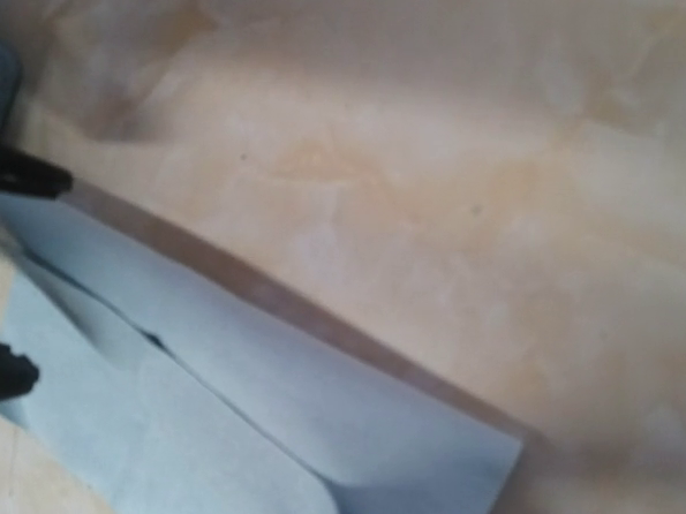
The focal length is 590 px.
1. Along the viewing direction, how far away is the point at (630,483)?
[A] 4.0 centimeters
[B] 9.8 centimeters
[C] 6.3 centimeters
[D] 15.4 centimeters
B
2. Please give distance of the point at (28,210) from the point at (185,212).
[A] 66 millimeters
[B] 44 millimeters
B
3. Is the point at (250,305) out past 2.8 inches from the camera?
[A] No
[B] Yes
B
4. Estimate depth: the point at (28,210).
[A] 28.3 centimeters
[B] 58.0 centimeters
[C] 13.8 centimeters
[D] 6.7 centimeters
C
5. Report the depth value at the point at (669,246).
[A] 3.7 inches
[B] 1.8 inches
A
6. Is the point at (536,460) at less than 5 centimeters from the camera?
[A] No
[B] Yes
A
